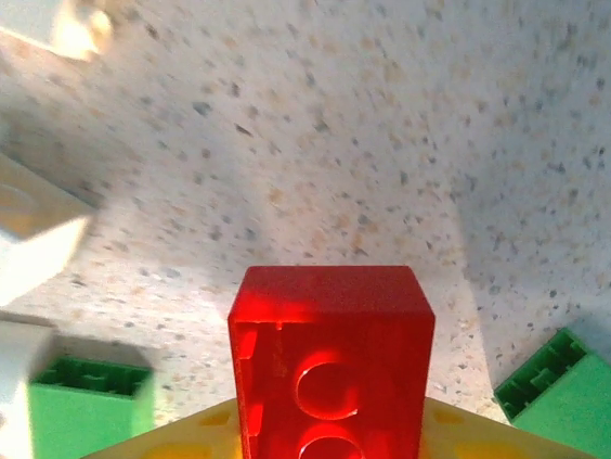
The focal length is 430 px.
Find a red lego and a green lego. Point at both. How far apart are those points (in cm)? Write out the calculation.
Red lego: pixel (330, 342), depth: about 6.5 cm
Green lego: pixel (564, 396), depth: about 12.2 cm
Difference in the image plane: about 7.4 cm
Depth difference = 12.2 - 6.5 = 5.7 cm
Straight-line distance = sqrt(difference in the image plane^2 + depth difference^2) = sqrt(7.4^2 + 5.7^2) = 9.3 cm
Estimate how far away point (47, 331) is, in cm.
13.1
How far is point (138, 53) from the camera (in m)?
0.107
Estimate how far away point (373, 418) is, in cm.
7.0
